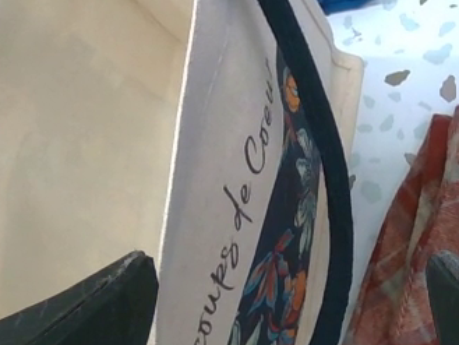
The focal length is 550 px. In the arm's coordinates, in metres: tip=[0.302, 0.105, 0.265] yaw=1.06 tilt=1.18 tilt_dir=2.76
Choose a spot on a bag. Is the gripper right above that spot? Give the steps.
Bag: pixel (29, 134)
Going straight down, the gripper lands at: (398, 317)
Error right in the image ≈ -0.185 m
Error up in the image ≈ 0.098 m
Image right, in the arm's axes = (cos(yaw), sin(yaw)) = (cos(1.06), sin(1.06)) = (0.489, 0.872)
Image up, in the arm's axes = (-sin(yaw), cos(yaw)) = (-0.872, 0.489)
Move = error right · image right + error up · image up = -0.185 · (0.489, 0.872) + 0.098 · (-0.872, 0.489) = (-0.176, -0.113) m
Goal = tip + move = (0.302, 0.105) + (-0.176, -0.113) = (0.126, -0.008) m
Length of the move = √((-0.176)² + (-0.113)²) = 0.209 m
Lined up (within 0.02 m)? 0.209 ≥ 0.02, so no
